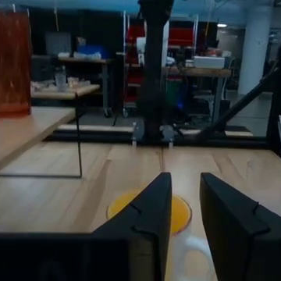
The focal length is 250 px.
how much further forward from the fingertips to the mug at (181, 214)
12.7 centimeters

